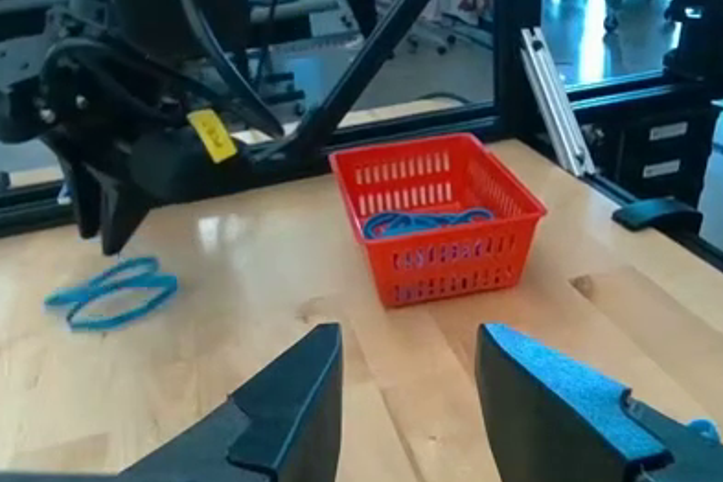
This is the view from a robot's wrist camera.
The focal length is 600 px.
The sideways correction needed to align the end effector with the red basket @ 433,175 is 48 mm to the right.
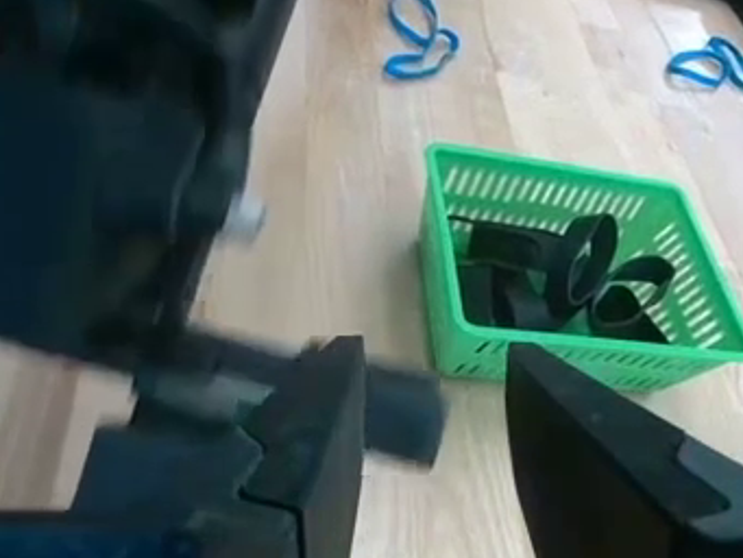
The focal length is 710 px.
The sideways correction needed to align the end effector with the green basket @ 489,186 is 49 mm to the right.
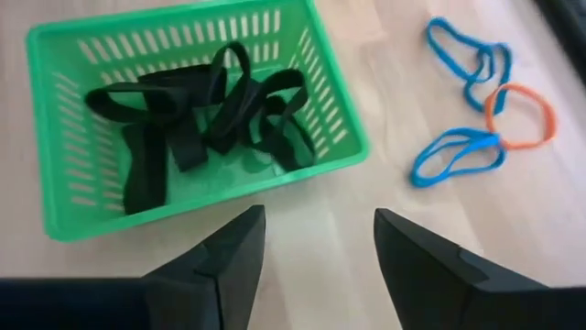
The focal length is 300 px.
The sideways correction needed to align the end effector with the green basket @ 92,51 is 126 mm to the left.
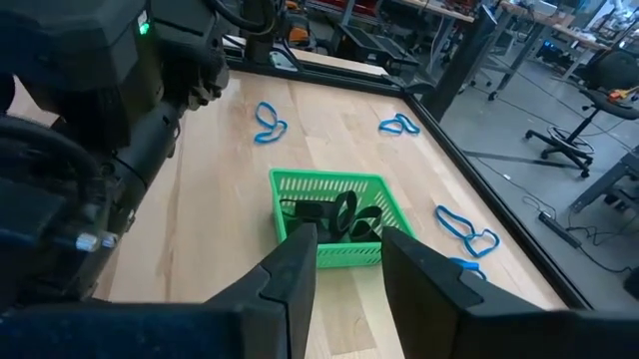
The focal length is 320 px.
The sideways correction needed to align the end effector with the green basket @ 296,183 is 42 mm to the left.
